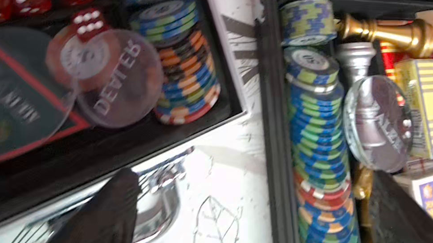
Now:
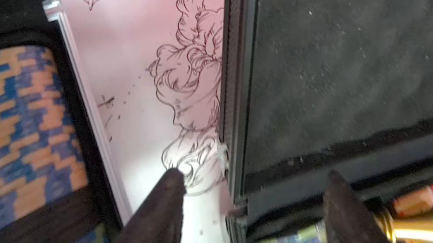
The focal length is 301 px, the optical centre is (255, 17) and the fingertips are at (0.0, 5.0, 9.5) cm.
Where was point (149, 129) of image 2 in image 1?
out of view
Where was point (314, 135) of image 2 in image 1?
out of view
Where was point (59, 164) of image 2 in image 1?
out of view
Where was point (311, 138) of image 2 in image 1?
out of view
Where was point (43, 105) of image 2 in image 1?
out of view
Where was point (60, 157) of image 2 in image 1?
out of view
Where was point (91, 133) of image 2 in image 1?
out of view
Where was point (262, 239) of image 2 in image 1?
[286, 2]
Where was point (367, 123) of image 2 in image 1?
out of view
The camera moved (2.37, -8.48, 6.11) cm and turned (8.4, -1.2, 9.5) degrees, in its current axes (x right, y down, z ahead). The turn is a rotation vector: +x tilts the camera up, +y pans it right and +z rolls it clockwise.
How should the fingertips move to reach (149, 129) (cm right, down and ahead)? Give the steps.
In image 1: out of view, so can't triangulate
Estimated depth ~ 18.3 cm
Right of the camera ~ -6.4 cm
Down from the camera ~ 6.4 cm
From the fingertips = (right, down, depth) - fingertips = (-6.4, 6.4, 18.3) - (0.0, 5.0, 9.5) = (-6.4, 1.4, 8.8) cm
Between the fingers? no
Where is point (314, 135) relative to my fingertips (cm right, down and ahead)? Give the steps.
In image 1: out of view, so can't triangulate
Estimated depth ~ 16.2 cm
Right of the camera ~ 3.2 cm
Down from the camera ~ 6.0 cm
From the fingertips = (right, down, depth) - fingertips = (3.2, 6.0, 16.2) - (0.0, 5.0, 9.5) = (3.2, 1.0, 6.7) cm
Between the fingers? no
